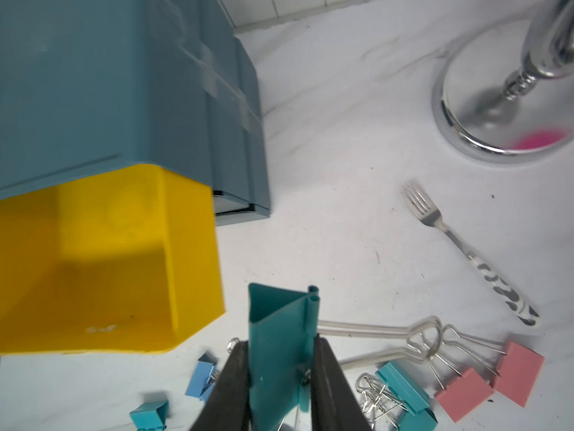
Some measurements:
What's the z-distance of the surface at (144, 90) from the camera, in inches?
5.6 in
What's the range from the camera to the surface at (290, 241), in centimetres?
33.3 cm
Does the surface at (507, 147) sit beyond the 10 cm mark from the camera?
Yes
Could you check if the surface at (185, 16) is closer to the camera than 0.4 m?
Yes
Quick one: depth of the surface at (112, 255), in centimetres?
21.8 cm
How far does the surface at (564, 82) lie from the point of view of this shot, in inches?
10.2 in
